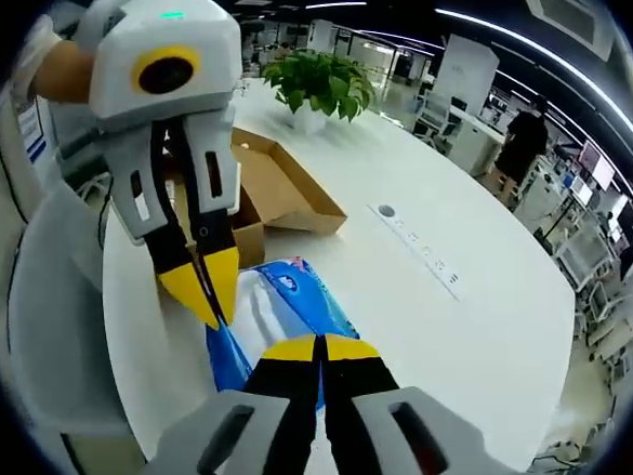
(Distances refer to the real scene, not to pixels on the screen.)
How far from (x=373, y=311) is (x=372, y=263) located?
0.092 meters

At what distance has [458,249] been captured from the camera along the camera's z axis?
44.9 cm

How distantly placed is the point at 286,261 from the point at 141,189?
0.396 feet

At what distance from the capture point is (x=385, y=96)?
459.1cm

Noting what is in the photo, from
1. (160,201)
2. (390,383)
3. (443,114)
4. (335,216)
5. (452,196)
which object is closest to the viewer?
(390,383)

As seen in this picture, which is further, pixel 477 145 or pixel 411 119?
pixel 411 119

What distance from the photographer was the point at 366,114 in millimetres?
1033

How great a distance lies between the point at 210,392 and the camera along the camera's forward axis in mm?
211

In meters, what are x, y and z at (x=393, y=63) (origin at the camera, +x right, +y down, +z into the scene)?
(1.982, -4.520, 4.390)

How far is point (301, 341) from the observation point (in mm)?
98

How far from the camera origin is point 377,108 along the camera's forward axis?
4.268 m

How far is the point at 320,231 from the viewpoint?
379 millimetres

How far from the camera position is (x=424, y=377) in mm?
258

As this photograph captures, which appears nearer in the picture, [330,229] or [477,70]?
[330,229]

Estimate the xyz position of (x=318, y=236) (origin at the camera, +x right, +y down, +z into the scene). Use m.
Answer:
(0.004, -0.002, 0.413)

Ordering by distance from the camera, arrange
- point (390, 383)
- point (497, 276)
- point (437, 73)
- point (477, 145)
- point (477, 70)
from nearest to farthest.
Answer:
1. point (390, 383)
2. point (497, 276)
3. point (477, 145)
4. point (477, 70)
5. point (437, 73)

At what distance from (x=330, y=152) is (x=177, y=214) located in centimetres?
46.0

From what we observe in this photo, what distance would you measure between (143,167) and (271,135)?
662mm

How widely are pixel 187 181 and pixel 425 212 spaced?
536mm

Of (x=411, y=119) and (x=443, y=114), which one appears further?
(x=411, y=119)

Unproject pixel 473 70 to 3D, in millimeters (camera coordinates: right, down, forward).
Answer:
(3472, -3693, 3098)

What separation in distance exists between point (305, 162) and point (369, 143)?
0.305 m

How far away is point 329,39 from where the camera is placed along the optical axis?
466.5 cm
